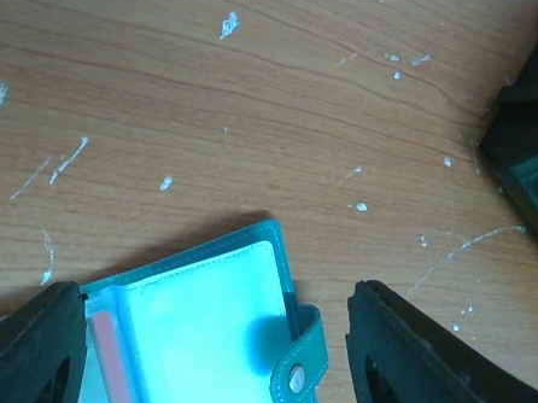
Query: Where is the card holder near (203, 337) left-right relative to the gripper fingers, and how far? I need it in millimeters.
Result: 4 millimetres left
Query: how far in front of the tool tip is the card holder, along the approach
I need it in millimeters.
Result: 55 millimetres
